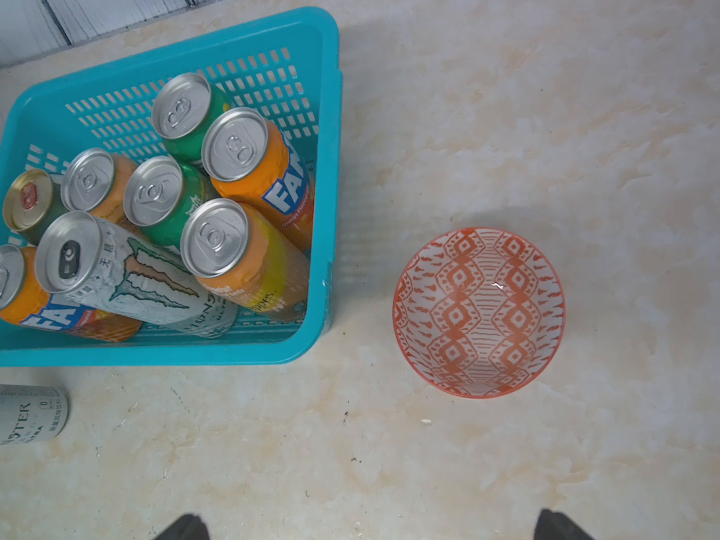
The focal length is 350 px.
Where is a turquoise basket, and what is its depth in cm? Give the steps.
Position in the image: (271, 59)
Edges: (148, 52), (148, 364)
Size in pixels = 364 - 52 = 312 px
True size ≈ 26.8 cm
Distance = focal length · true size / size in pixels = 350 · 26.8 / 312 = 30.1 cm
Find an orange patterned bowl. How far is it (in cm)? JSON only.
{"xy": [477, 297], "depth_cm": 28.2}
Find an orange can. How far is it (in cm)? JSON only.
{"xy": [11, 295], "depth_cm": 27.2}
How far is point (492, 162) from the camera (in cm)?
31.4
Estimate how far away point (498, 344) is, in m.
0.27
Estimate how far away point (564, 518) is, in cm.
8.6
